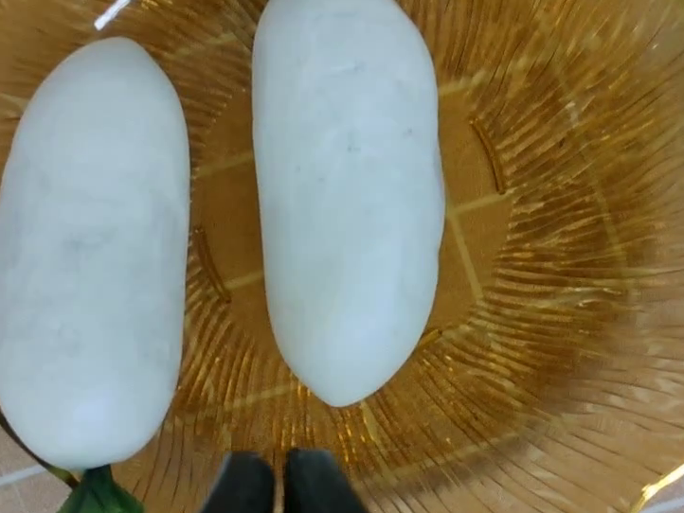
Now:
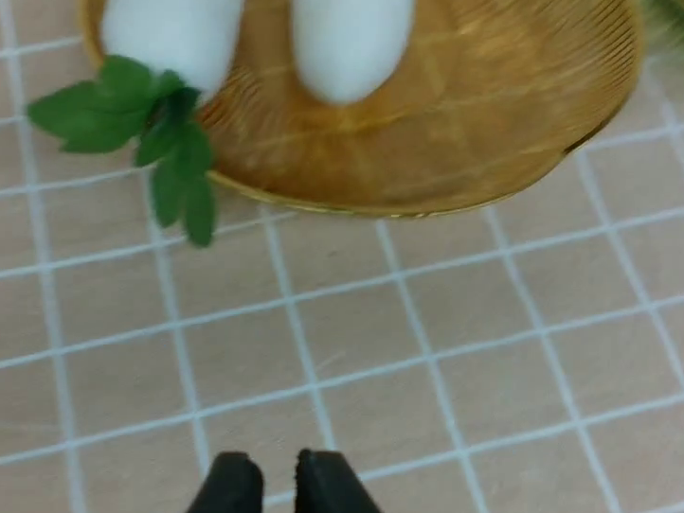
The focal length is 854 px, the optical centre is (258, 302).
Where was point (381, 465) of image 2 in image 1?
out of view
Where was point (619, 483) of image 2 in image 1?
out of view
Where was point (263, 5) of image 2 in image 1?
[224, 200]
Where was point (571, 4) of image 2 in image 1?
[681, 190]
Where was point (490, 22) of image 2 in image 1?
[556, 203]
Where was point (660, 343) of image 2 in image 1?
out of view
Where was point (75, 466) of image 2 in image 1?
out of view
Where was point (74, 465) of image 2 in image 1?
out of view
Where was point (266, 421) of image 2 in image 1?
out of view
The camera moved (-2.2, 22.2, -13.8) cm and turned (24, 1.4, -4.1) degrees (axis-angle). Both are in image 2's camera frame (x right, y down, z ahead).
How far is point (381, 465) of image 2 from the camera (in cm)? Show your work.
In image 1: out of view, so can't triangulate
Estimated depth ~ 32.3 cm
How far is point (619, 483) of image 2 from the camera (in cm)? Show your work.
In image 1: out of view, so can't triangulate
Estimated depth ~ 32.6 cm
